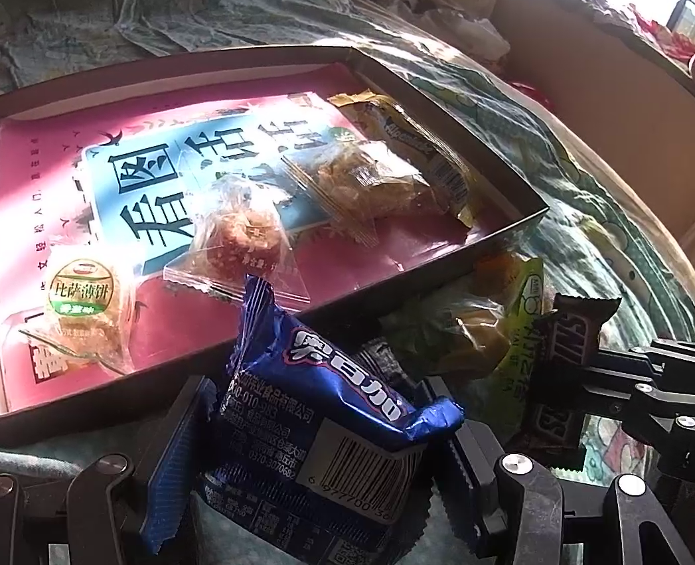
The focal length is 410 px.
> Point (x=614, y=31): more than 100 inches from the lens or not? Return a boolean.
False
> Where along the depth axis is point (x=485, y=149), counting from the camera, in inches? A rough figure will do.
Around 10 inches
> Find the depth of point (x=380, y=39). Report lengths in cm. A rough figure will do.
Around 49 centimetres
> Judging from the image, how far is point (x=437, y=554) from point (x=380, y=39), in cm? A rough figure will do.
Around 57 centimetres
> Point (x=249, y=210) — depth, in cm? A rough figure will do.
Around 16 centimetres
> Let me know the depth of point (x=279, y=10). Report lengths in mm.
Around 503 millimetres
